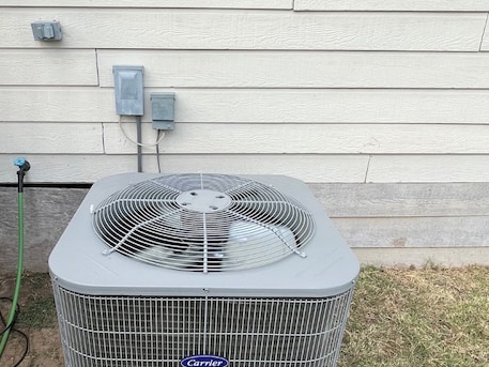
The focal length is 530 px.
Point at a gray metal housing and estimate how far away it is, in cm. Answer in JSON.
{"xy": [199, 342], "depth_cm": 134.1}
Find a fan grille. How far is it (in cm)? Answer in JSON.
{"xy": [203, 223], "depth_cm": 140.8}
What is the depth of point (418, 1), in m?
2.128
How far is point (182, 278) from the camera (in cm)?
128.3
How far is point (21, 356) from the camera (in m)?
2.083
